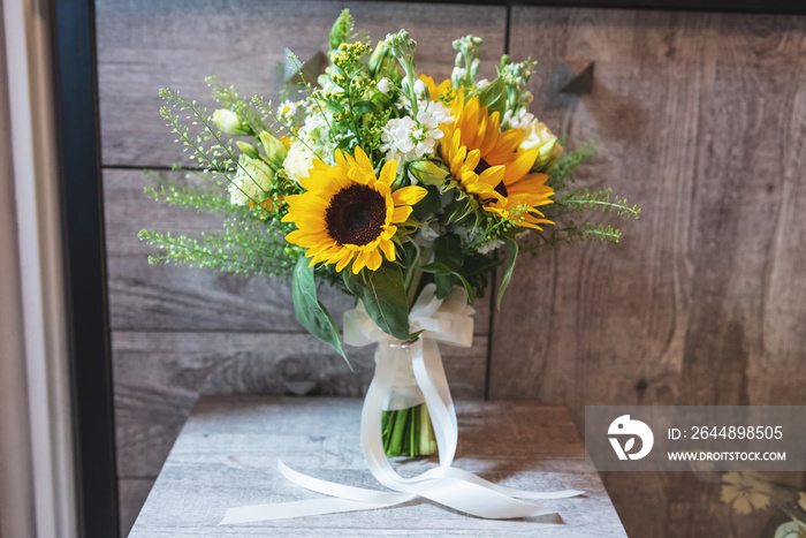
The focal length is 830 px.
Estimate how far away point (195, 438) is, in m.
0.75
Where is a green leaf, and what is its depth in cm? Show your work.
Position in the image: (313, 308)
Edges: (297, 260), (350, 369)
Apparent size = sqrt((350 - 297)^2 + (369 - 260)^2) = 121 px
Actual size ≈ 9.5 cm
Distance = focal length * actual size / apparent size = 830 * 9.5 / 121 = 65.2 cm
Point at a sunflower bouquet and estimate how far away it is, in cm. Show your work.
Position in the image: (379, 187)
Edges: (147, 190), (638, 211)
Apparent size = sqrt((638 - 147)^2 + (211 - 190)^2) = 491 px
Actual size ≈ 37.5 cm
Distance = focal length * actual size / apparent size = 830 * 37.5 / 491 = 63.4 cm
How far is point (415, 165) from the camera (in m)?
0.59
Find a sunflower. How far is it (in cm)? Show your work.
Position in the image: (350, 212)
Edges: (286, 239), (420, 187)
Apparent size = sqrt((420 - 286)^2 + (239 - 187)^2) = 144 px
Actual size ≈ 10.4 cm
Distance = focal length * actual size / apparent size = 830 * 10.4 / 144 = 59.9 cm
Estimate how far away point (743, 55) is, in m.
0.79
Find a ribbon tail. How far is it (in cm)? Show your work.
Position in the image: (297, 509)
Edges: (223, 516), (396, 502)
Apparent size = sqrt((396 - 223)^2 + (516 - 502)^2) = 174 px
Actual size ≈ 13.6 cm
Distance = focal length * actual size / apparent size = 830 * 13.6 / 174 = 64.9 cm
